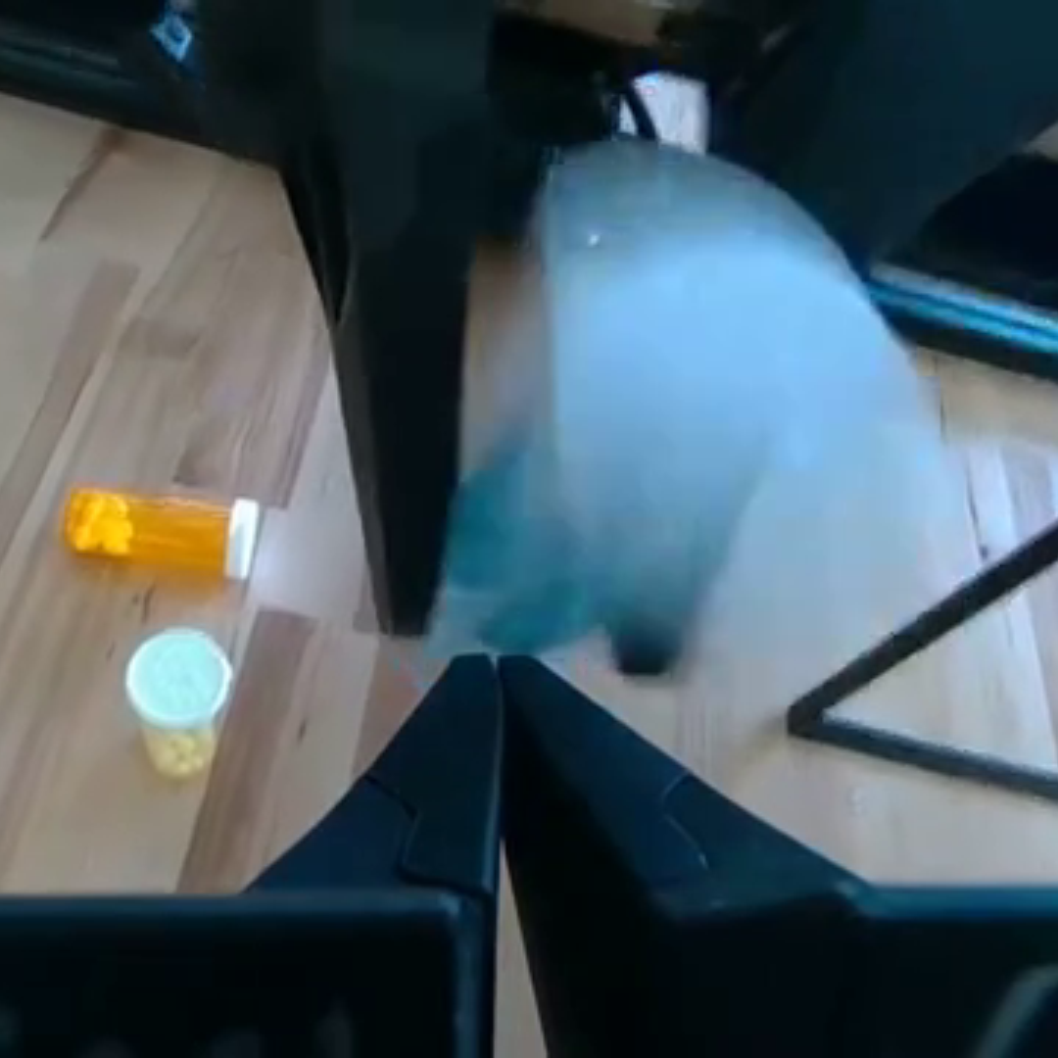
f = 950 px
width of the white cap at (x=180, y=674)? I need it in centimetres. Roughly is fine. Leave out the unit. 3
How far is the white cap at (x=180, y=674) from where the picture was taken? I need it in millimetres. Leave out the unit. 253
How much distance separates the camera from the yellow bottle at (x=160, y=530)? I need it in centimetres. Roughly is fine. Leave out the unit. 32
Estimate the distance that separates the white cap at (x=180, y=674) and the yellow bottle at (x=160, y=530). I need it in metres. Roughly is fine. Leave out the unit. 0.09
